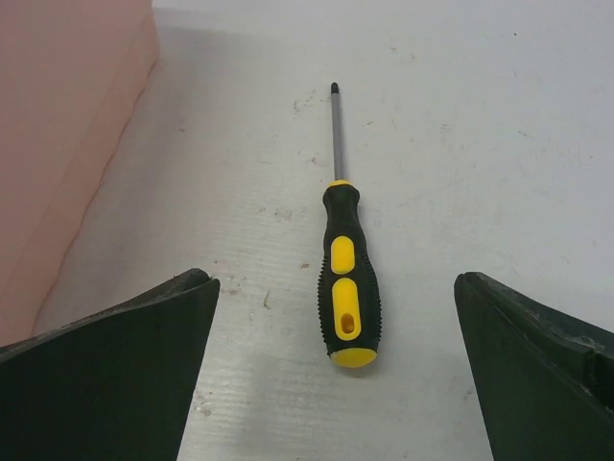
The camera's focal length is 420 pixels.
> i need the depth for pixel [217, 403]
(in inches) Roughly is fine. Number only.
8
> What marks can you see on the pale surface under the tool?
The surface has scattered small dark scuffs and specks.
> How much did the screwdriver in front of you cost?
Can't tell from the photo.
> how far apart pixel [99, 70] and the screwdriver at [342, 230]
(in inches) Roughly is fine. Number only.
6
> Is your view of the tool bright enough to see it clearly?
Yes, it's well lit.
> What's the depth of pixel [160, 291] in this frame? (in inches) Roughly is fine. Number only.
5
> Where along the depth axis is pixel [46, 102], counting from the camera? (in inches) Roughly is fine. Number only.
8
